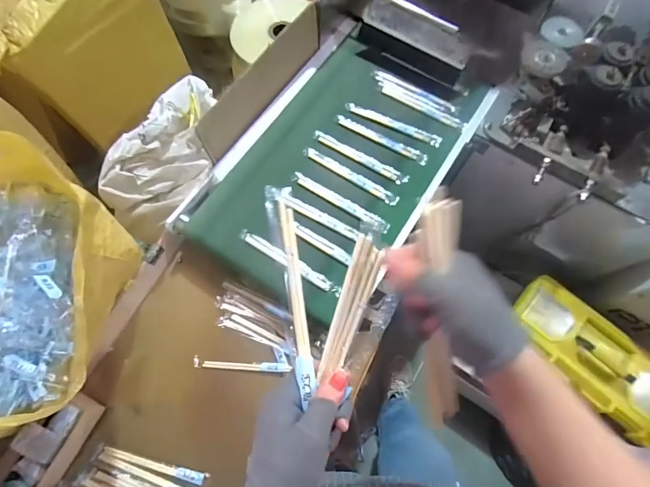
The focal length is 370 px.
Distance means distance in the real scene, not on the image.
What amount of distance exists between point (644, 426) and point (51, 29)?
1612 mm

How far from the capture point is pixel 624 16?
0.830 m

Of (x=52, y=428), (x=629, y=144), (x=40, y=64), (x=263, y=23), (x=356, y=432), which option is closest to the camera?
(x=52, y=428)

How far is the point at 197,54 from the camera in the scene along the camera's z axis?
5.054 ft

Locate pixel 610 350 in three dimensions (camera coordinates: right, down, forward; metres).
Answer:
(0.681, 0.256, 0.883)

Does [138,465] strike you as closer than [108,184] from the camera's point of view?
Yes

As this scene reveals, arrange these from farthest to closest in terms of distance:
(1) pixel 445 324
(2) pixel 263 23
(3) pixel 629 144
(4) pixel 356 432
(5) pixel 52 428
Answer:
1. (2) pixel 263 23
2. (4) pixel 356 432
3. (3) pixel 629 144
4. (5) pixel 52 428
5. (1) pixel 445 324

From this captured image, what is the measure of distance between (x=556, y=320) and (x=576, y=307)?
0.059 meters

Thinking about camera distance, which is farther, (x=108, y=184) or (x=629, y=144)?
(x=108, y=184)

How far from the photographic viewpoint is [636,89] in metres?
0.722

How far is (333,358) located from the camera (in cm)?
31.8

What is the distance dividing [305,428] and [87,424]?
0.624m

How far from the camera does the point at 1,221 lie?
0.608 m

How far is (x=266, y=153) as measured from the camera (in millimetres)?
784

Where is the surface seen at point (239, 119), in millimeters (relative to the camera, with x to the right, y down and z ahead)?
(-177, -257, 766)

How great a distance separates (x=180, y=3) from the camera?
4.611 feet

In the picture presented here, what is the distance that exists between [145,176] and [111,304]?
42.6 centimetres

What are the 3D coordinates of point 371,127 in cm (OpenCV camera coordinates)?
(10.6, -26.2, 83.9)

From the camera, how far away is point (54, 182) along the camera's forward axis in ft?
2.281

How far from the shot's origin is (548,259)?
1021 millimetres

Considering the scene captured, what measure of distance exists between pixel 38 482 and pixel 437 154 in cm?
97.0

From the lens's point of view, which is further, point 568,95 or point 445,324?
point 568,95

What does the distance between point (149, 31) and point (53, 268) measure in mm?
826
